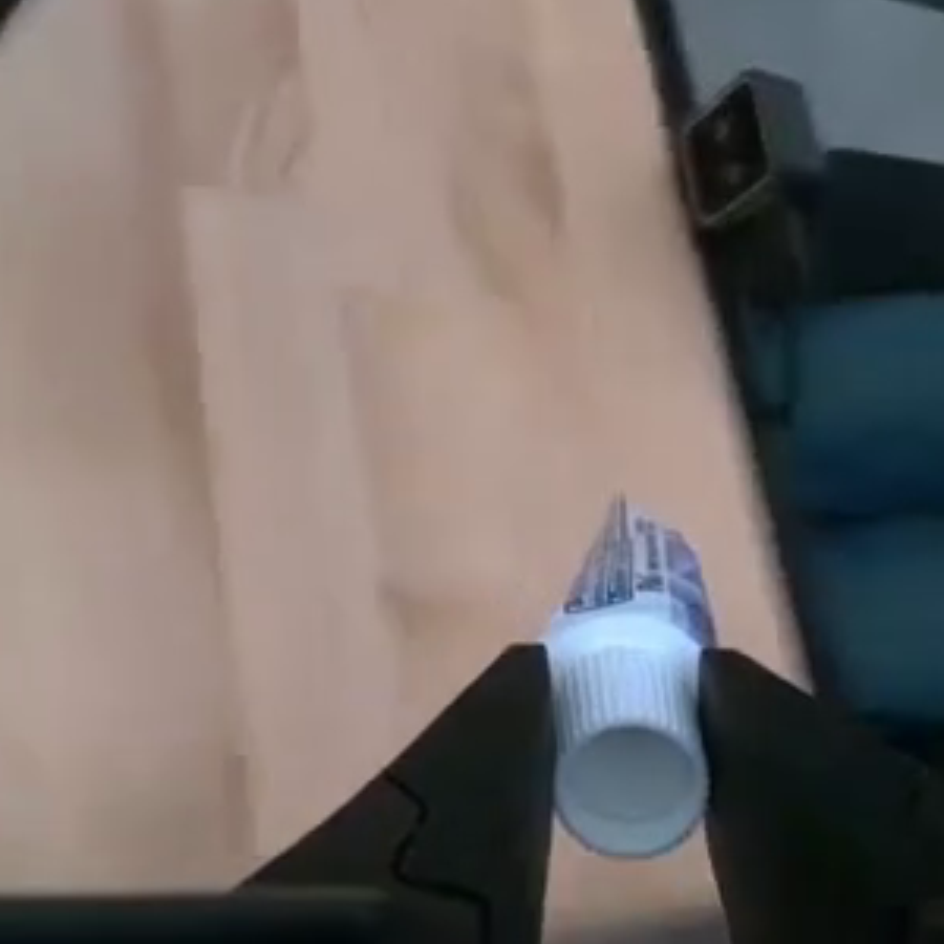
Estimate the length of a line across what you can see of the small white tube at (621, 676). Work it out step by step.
Physical size ≈ 1.5 cm
Edges: (552, 676), (696, 676)
Size in the image = 696 - 552 = 144 px
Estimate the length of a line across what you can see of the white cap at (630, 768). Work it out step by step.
Physical size ≈ 2.0 cm
Edges: (630, 646), (630, 854)
Size in the image = 854 - 646 = 208 px
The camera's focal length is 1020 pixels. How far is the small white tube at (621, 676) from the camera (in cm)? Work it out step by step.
Distance = focal length · physical size / size in the image = 1020 · 1.5 / 144 = 10.6 cm
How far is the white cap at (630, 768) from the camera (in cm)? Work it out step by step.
Distance = focal length · physical size / size in the image = 1020 · 2.0 / 208 = 9.8 cm
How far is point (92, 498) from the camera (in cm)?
28.0
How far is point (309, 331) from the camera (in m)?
0.322
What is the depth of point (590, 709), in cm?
9.7
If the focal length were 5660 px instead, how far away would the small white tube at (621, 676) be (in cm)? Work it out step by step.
Distance = focal length · physical size / size in the image = 5660 · 1.5 / 144 = 59.0 cm
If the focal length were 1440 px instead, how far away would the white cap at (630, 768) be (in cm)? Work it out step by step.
Distance = focal length · physical size / size in the image = 1440 · 2.0 / 208 = 13.8 cm
